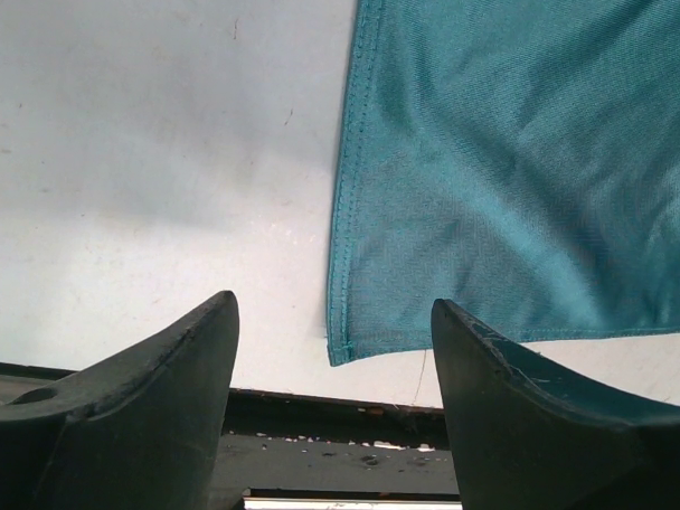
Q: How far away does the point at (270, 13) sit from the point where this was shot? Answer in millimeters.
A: 141 millimeters
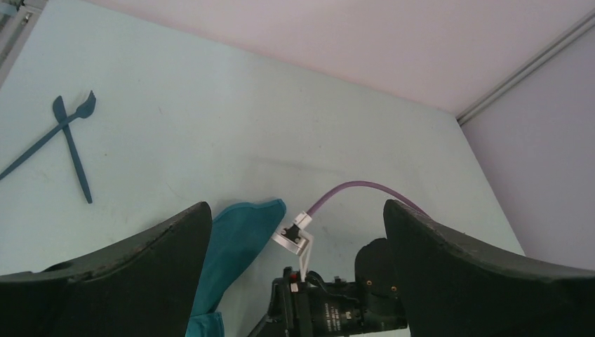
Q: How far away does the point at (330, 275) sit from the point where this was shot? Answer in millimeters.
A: 497 millimeters
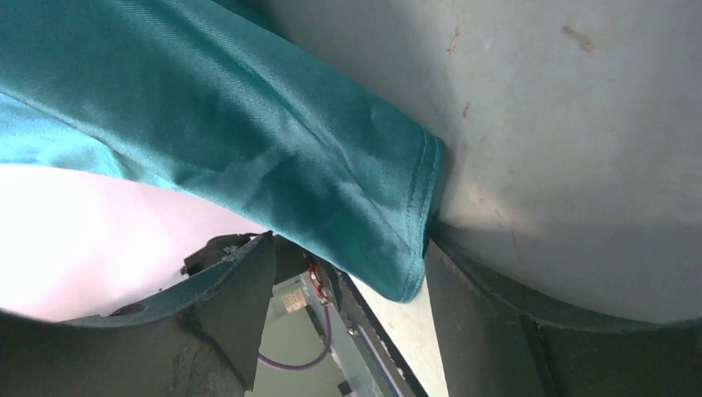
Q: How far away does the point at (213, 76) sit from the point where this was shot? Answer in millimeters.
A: 154 millimeters
